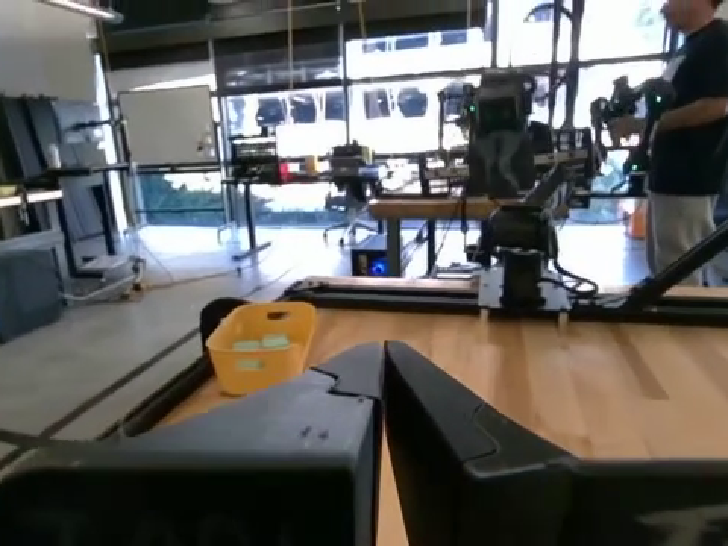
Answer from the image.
Please compare the spot at pixel 727,378 and the spot at pixel 575,41 and say which is nearer to the camera.
[A] the spot at pixel 727,378
[B] the spot at pixel 575,41
Answer: A
I'm trying to tell which is farther from the camera, the spot at pixel 695,84 or the spot at pixel 161,96.
[A] the spot at pixel 161,96
[B] the spot at pixel 695,84
Answer: A
Say the depth of the spot at pixel 156,131.
[A] 6.71 m
[B] 15.21 m
[C] 10.10 m
[D] 4.45 m
Answer: D
Compare the depth of the spot at pixel 666,193 and the spot at pixel 519,216; which is closer to the camera?
[A] the spot at pixel 666,193
[B] the spot at pixel 519,216
Answer: B
